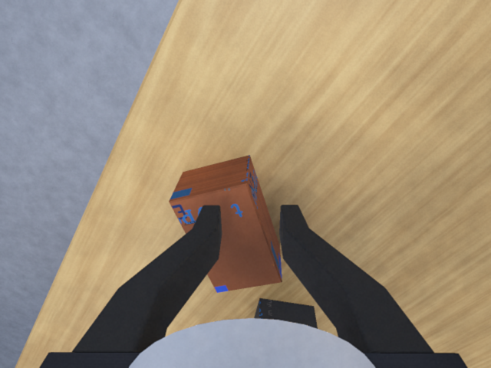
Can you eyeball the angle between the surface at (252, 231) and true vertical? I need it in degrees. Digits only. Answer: 90
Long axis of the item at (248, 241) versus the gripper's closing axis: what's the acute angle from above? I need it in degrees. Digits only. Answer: 74
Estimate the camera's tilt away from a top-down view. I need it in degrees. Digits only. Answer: 32
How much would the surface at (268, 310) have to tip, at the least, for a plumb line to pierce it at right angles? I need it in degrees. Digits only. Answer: 90
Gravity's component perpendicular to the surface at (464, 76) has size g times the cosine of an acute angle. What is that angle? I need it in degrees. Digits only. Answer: 0
